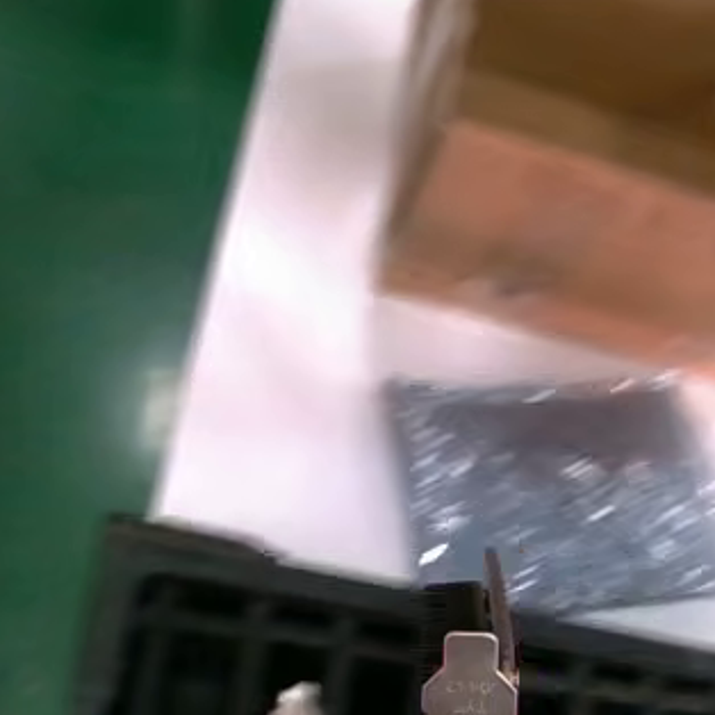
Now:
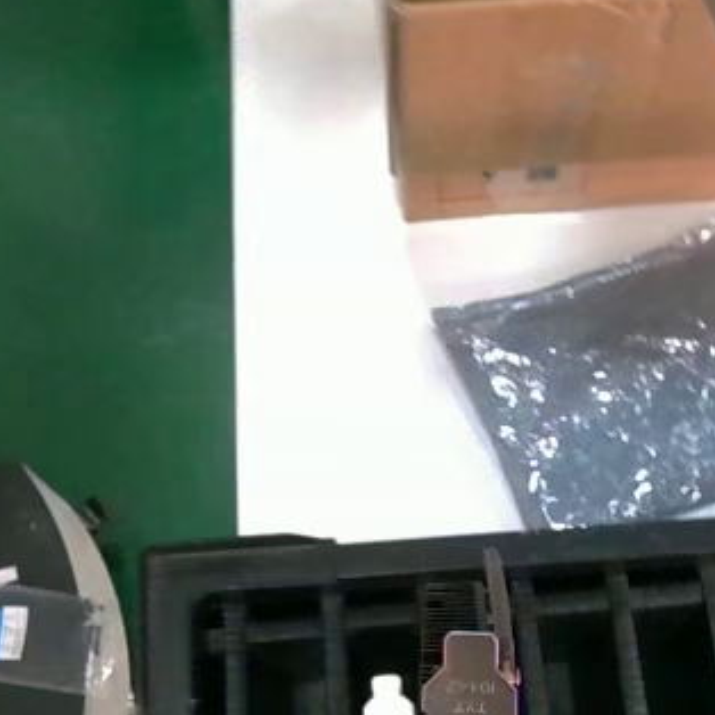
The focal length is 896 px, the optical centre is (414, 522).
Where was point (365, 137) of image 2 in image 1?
[356, 206]
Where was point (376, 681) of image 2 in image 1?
[290, 690]
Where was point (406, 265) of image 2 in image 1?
[359, 327]
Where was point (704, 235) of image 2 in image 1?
[620, 386]
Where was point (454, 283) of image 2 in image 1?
[396, 356]
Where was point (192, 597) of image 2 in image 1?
[142, 572]
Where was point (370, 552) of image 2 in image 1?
[304, 574]
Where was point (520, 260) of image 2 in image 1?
[466, 357]
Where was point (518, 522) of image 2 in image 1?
[409, 585]
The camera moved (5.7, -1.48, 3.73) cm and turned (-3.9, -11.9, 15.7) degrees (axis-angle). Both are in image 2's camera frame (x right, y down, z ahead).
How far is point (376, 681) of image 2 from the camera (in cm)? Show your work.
Same point in image 1: (290, 690)
Lens distortion: small
With the camera's turn undone = (290, 690) rotated by (3.9, 11.9, -15.7) degrees = (516, 629)
Parallax in x = 516 - 376 = 140 px
Pixels from centre = 516 - 414 = 102 px
Depth = (focal length * move right - pixels from centre * move ahead) / parallax = (896 * 5.7 - 102 * 3.73) / 140 = (5107.2 - 380.46) / 140 = 4726.74 / 140 = 33.8 cm
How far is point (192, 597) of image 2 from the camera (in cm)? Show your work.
Same point in image 1: (142, 572)
Lens distortion: small
With the camera's turn undone = (142, 572) rotated by (3.9, 11.9, -15.7) degrees = (349, 555)
Parallax in x = 349 - 192 = 157 px
Pixels from centre = 349 - 414 = -65 px
Depth = (focal length * move right - pixels from centre * move ahead) / parallax = (896 * 5.7 - (-65) * 3.73) / 157 = (5107.2 - (-242.45)) / 157 = 5349.65 / 157 = 34.1 cm
